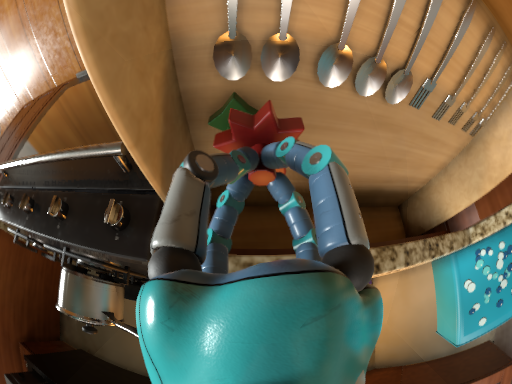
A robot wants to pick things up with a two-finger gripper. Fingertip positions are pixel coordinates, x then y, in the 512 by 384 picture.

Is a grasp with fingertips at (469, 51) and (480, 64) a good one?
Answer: Yes

